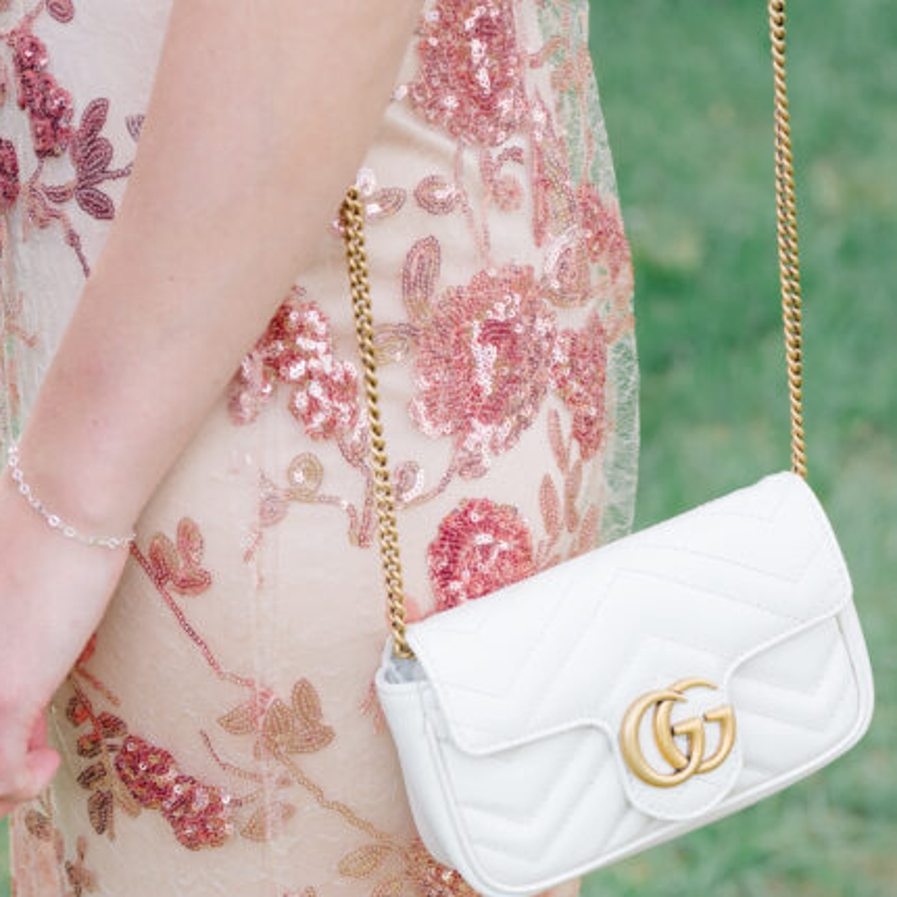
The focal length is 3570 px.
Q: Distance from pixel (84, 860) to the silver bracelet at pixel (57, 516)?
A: Roughly 0.24 m.
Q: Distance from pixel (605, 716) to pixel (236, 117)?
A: Roughly 0.34 m.
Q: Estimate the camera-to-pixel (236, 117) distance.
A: Its depth is about 1.54 m.
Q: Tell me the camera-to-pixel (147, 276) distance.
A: Pixel (147, 276) sits about 1.56 m away.
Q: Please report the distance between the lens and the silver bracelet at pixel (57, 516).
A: I'd estimate 1.60 m.
